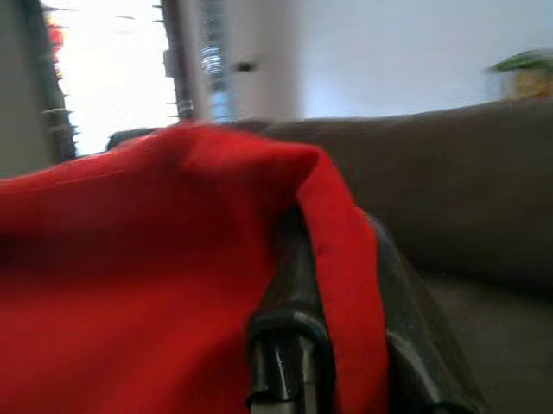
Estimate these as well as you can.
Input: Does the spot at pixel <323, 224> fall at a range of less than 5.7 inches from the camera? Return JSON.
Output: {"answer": true}
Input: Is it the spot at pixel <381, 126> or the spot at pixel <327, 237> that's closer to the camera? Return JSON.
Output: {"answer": "spot at pixel <327, 237>"}
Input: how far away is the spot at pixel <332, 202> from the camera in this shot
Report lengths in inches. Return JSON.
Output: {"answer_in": 2.6}
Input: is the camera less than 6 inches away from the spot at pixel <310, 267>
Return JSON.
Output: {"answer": true}
